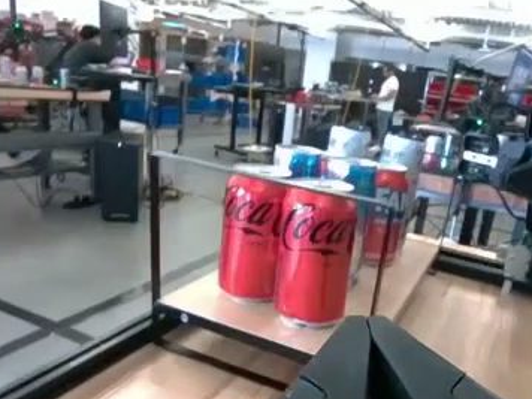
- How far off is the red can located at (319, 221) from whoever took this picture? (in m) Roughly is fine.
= 0.40
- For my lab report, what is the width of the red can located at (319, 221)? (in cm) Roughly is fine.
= 6
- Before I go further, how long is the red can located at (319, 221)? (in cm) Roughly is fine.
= 13
